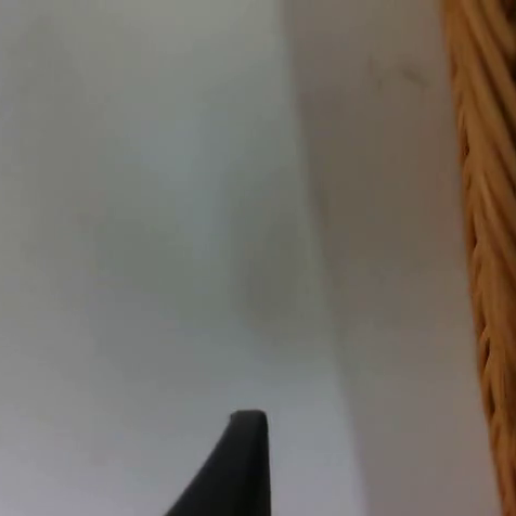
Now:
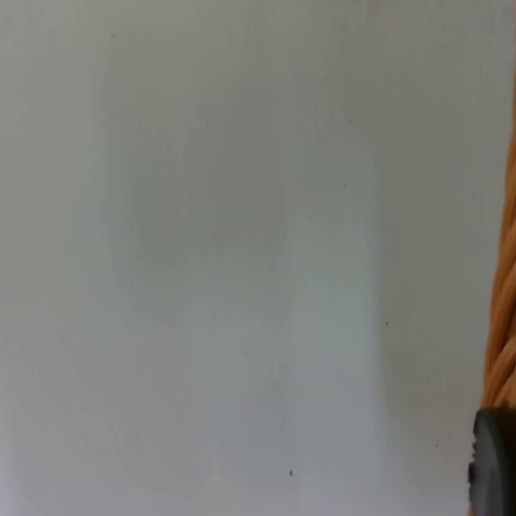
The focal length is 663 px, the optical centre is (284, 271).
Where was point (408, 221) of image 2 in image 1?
[367, 382]
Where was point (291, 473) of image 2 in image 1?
out of view
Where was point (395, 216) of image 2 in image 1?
[347, 378]
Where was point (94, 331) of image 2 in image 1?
out of view
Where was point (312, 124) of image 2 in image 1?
[212, 289]
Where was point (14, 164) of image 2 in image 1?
out of view
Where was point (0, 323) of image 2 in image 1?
out of view
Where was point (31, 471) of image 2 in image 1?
out of view
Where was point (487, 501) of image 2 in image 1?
on the gripper
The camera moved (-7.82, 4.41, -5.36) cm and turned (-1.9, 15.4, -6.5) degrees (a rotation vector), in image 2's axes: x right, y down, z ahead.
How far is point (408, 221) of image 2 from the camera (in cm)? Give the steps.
In image 1: (367, 382)
Lens distortion: small
Without the rotation = (367, 382) rotated by (1.9, -15.4, 6.5) degrees = (176, 358)
Shift in x = 176 - 408 = -232 px
Pixels from centre = 176 - 284 = -108 px
Depth = (focal length * move right - pixels from centre * move ahead) / shift = (663 * (-7.82) - (-108) * (-5.36)) / (-232) = (-5184.66 - 578.88) / (-232) = -5763.54 / (-232) = 24.8 cm
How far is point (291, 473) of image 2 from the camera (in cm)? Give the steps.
In image 1: out of view, so can't triangulate
Depth by eye: about 24.1 cm
